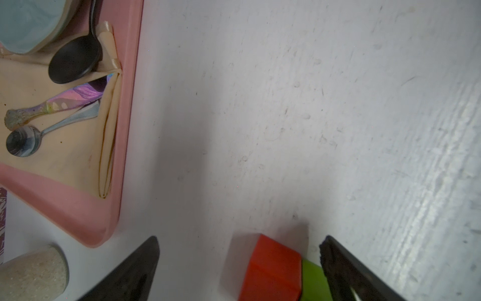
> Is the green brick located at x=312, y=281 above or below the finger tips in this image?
below
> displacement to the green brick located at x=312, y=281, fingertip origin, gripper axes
right by 4.0 cm, down by 1.5 cm, back by 1.1 cm
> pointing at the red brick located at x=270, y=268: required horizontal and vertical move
right by 1.7 cm, down by 1.1 cm
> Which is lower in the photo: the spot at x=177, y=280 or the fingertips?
the spot at x=177, y=280
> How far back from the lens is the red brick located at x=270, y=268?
9.4 cm
